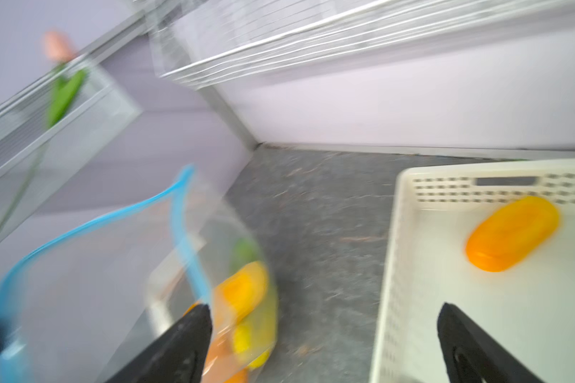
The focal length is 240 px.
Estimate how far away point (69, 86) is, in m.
0.39
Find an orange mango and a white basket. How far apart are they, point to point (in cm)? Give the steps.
Orange mango: at (513, 233), depth ≈ 27.7 cm
White basket: at (397, 234), depth ≈ 31.3 cm
Difference across the image ≈ 12.3 cm
Depth difference = 31.3 − 27.7 = 3.6 cm
Distance = √(difference across the image² + depth difference²) = √(12.3² + 3.6²) = 12.8 cm
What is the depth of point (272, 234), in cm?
50.6
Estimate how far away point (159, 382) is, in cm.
6.8
